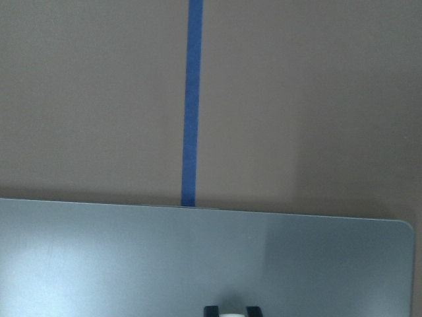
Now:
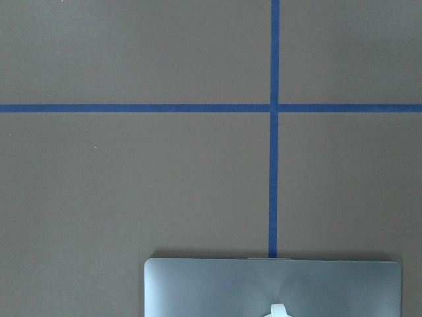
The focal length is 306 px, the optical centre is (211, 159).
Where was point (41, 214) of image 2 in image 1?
out of view
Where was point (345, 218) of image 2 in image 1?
[322, 142]
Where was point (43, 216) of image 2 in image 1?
out of view
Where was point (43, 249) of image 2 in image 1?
out of view
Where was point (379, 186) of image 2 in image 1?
[384, 88]
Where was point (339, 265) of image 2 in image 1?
[307, 222]
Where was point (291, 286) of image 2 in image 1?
[220, 257]
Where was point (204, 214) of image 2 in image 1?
[78, 128]
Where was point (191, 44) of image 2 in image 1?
out of view
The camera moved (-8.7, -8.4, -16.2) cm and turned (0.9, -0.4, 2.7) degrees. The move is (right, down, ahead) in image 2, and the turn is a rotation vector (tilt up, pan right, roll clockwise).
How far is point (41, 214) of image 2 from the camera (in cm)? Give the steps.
Match in image 1: out of view, so can't triangulate
Estimated depth ≈ 39.7 cm
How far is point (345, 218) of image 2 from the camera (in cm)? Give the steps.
Match in image 1: (322, 142)
Lens distortion: small
With the camera's turn undone = (322, 142) rotated by (-0.9, 0.4, -2.7) degrees = (324, 142)
Disparity in y = 142 − 218 = -76 px
Pixels from centre = 142 − 159 = -17 px
Depth = (focal length × move down − pixels from centre × move ahead) ÷ disparity = (306 × (-8.4) − (-17) × (-16.2)) ÷ (-76) = (-2570.4 − 275.4) ÷ (-76) = -2845.8 ÷ (-76) = 37.4 cm
